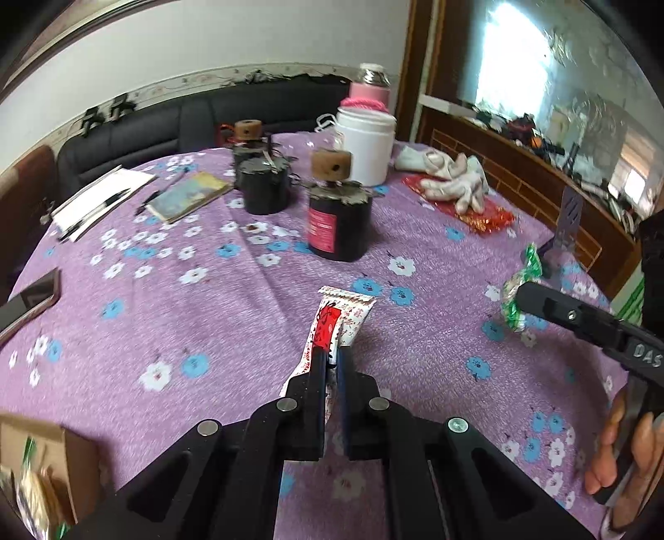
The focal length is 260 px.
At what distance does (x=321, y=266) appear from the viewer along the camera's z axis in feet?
0.723

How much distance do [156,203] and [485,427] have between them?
43.3cm

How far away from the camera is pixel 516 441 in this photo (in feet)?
0.406

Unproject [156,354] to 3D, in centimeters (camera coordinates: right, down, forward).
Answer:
(-12.5, 5.0, 15.1)

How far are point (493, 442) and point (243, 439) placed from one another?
6.60 inches

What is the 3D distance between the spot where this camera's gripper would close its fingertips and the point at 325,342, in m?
0.012

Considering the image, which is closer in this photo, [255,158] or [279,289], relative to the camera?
[279,289]

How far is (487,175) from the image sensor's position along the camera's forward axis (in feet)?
2.750

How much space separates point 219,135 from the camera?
84.3cm

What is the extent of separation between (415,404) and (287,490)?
0.318 ft

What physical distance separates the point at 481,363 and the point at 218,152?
50.7 cm

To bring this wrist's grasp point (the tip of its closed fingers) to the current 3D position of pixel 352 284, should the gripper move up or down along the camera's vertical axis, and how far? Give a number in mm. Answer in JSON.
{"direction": "up", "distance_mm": 36}

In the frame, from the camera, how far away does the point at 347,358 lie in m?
0.109

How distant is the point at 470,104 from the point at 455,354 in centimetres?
147.3

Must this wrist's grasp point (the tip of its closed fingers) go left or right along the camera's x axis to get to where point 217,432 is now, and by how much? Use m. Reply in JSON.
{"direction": "left", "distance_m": 0.033}

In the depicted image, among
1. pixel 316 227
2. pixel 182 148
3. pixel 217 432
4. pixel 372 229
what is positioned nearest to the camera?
pixel 217 432

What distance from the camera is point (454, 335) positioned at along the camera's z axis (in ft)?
0.619

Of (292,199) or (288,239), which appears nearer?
(288,239)

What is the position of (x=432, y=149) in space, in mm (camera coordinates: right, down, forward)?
(175, -229, 359)

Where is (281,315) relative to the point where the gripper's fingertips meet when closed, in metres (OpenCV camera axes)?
(-0.034, -0.013, 0.055)

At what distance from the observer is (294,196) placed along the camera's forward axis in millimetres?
307

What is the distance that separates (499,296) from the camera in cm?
22.0

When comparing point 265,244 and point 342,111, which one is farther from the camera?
point 342,111

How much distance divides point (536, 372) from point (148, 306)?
0.345m

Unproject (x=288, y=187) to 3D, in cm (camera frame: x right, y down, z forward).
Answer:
(-4.6, -11.4, 28.0)

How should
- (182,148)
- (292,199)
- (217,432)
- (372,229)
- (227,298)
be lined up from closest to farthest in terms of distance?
(217,432)
(227,298)
(372,229)
(292,199)
(182,148)

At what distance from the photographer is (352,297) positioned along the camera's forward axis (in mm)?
147
